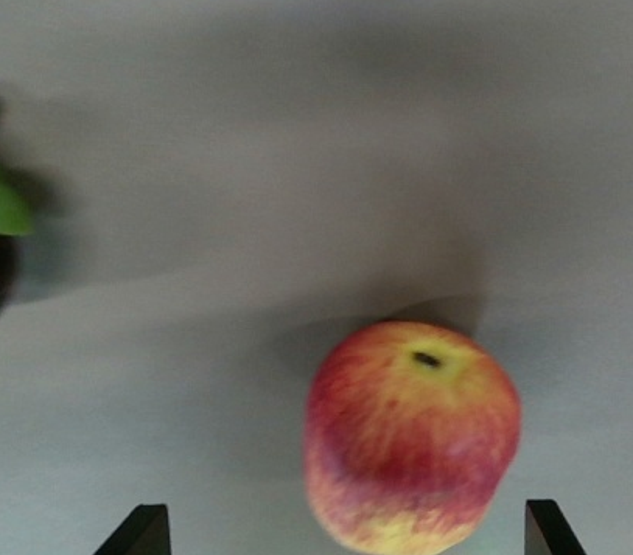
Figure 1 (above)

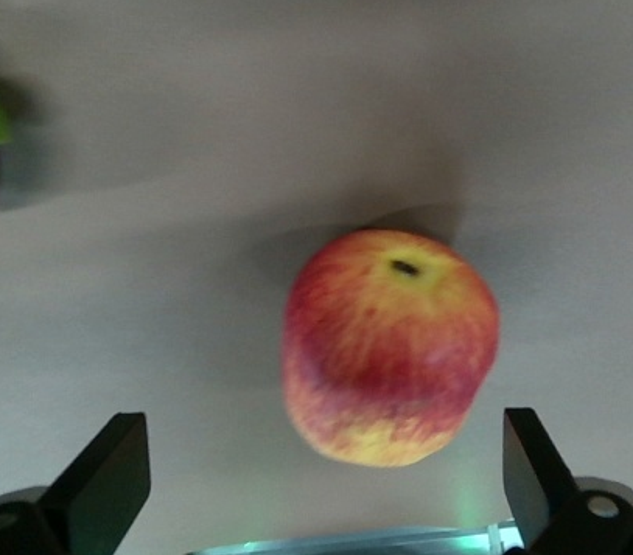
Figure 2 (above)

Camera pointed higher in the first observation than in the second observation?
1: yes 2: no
1
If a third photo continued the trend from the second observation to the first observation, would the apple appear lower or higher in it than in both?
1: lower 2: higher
1
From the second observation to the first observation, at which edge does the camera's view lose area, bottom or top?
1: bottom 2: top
1
